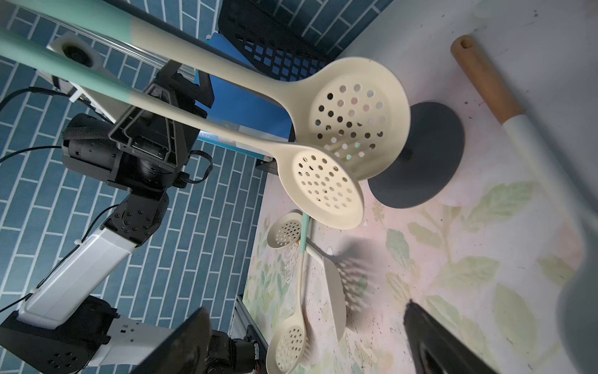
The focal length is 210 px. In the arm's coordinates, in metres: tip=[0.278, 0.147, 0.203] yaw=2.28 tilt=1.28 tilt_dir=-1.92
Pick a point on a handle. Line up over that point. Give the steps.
Handle: pixel (470, 56)
Spot straight below the gripper: (493, 321)
Gap right in the picture ≈ 0.078 m, after correcting for the viewing angle (in raw pixels, the point is left of the landing spot)
Gap up in the picture ≈ 0.239 m
Picture right, in the arm's axes = (cos(yaw), sin(yaw)) = (cos(2.28), sin(2.28)) = (-0.651, 0.759)
Picture up, in the arm's axes = (-sin(yaw), cos(yaw)) = (-0.759, -0.651)
Move = gap right × picture right + gap up × picture up = 0.078 × (-0.651, 0.759) + 0.239 × (-0.759, -0.651) = (-0.232, -0.096) m
Target = tip + move = (0.278, 0.147) + (-0.232, -0.096) = (0.046, 0.051) m
Distance to move = √((-0.232)² + (-0.096)²) = 0.251 m
Lined up already (within 0.02 m)? 0.251 ≥ 0.02, so no
